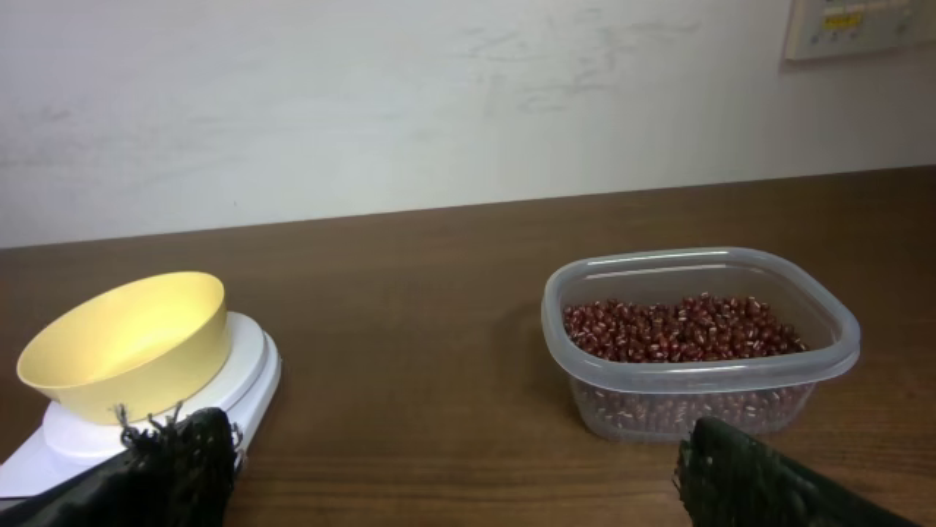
Aligning the claw with the white scale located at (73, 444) in the end effector's frame takes 9.4 inches left and 5.9 inches down.
With the gripper as reference, the pale yellow bowl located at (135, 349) sits to the left.
The axial distance from the jaws to the white scale is 5.6 inches.
Along the tool axis, the pale yellow bowl sits beyond the tool tip by 8.7 inches.
